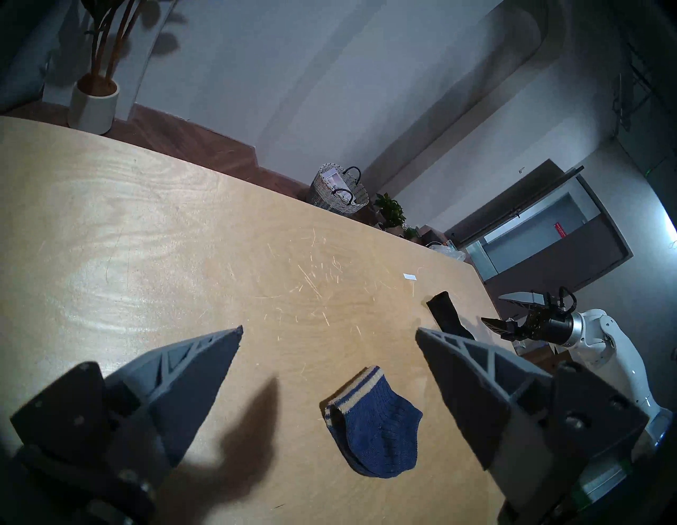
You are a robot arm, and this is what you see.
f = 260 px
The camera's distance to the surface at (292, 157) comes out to 1.71m.
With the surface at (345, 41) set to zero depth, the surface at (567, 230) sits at 3.17m.
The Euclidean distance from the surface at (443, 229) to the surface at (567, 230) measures 2.96m.
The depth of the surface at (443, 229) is 3.78m.
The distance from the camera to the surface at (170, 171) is 0.25m.
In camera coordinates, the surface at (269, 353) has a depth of 0.23m.
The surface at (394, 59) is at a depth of 1.29m.
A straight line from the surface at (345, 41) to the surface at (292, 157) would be 0.76m long.
